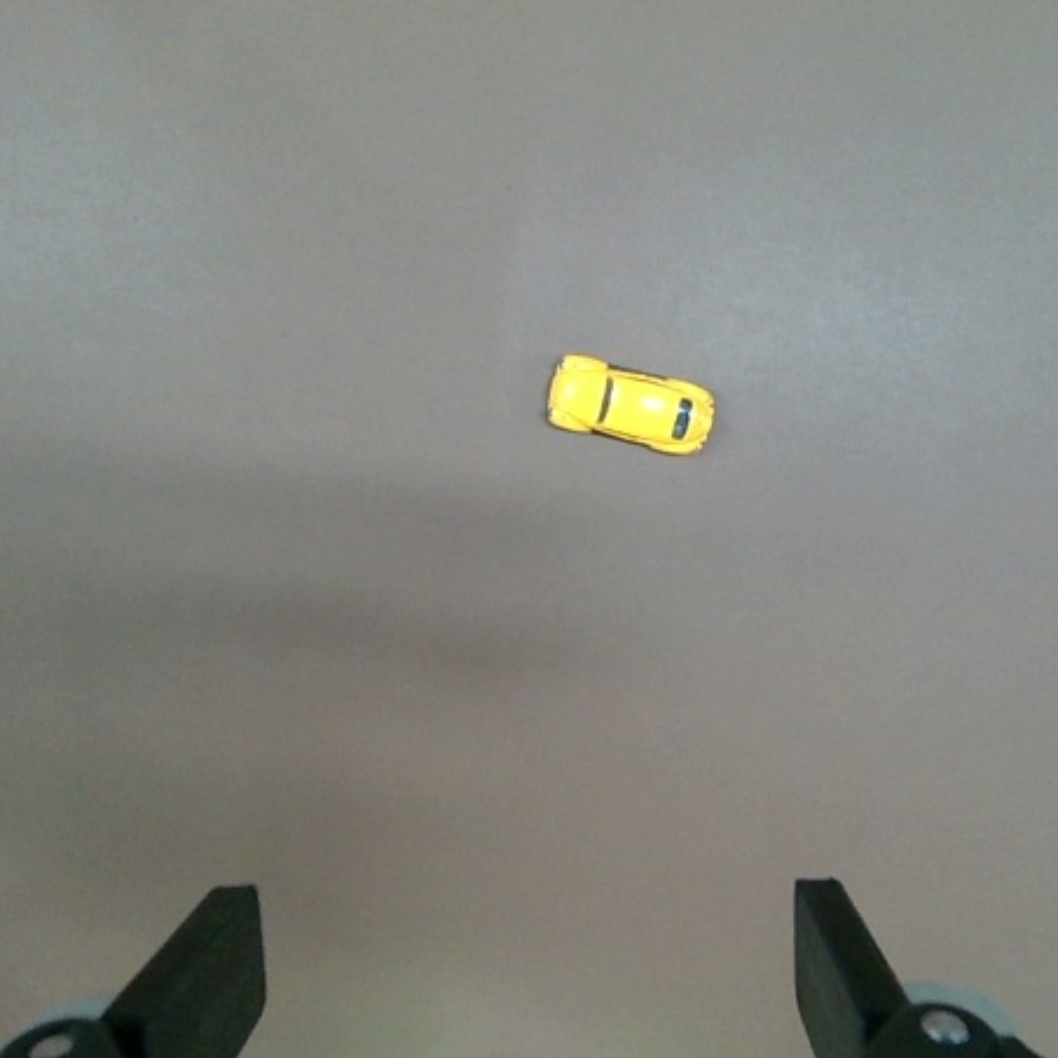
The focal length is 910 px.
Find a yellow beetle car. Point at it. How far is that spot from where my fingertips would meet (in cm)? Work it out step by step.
Where the fingertips would meet: at (531, 895), depth ≈ 16.4 cm
Yellow beetle car: at (633, 408), depth ≈ 55.1 cm
Ahead = object depth - fingertip depth = 55.1 - 16.4 = 38.7 cm
Right of the fingertips ≈ 3.6 cm
Down from the fingertips ≈ -15.5 cm
Total distance = √(ahead² + right² + down²) = √(38.7² + 3.6² + (-15.5)²) = 41.8 cm
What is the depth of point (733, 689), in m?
0.624
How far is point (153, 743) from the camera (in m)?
0.649
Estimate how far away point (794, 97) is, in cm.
55.1
